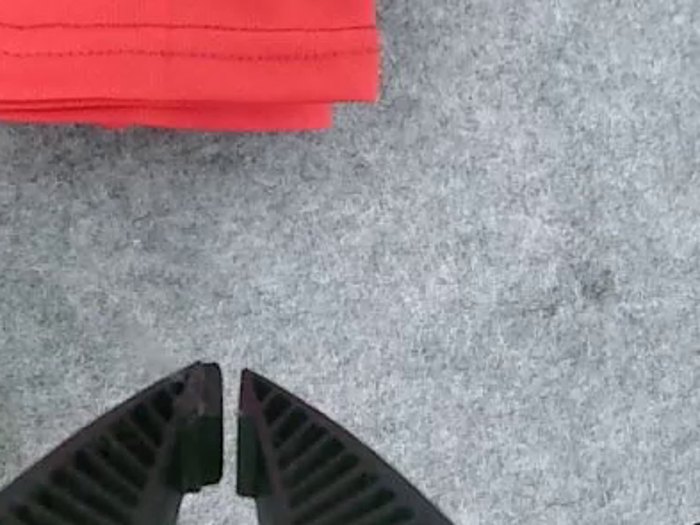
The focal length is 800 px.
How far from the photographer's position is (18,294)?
209 millimetres

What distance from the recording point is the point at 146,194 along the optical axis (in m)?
0.219

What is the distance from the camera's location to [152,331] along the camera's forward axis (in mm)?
225

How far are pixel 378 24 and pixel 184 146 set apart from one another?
0.069 m

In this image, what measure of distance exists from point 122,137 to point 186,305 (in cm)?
5.1

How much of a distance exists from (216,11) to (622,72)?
0.148 m

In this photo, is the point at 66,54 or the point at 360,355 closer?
the point at 66,54

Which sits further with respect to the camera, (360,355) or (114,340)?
(360,355)

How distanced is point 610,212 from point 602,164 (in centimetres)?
1.7

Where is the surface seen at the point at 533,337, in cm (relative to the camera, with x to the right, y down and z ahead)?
(6.1, 2.5, 27.6)

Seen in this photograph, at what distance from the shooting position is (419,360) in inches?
10.26

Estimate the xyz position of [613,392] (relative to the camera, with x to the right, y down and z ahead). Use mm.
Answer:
(92, 45, 291)

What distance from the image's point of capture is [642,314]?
291 millimetres

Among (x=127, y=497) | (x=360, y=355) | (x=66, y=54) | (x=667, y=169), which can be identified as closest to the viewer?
(x=127, y=497)

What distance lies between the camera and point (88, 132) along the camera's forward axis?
211 millimetres

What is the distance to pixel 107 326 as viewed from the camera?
0.721 ft

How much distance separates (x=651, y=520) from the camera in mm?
305

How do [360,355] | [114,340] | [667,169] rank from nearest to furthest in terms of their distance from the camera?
1. [114,340]
2. [360,355]
3. [667,169]

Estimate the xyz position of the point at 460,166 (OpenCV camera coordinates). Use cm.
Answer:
(3.4, -3.0, 25.6)

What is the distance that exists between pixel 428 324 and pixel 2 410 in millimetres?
130

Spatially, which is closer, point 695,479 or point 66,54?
point 66,54

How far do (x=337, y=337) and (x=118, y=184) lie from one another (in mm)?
81

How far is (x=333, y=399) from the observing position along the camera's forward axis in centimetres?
25.1
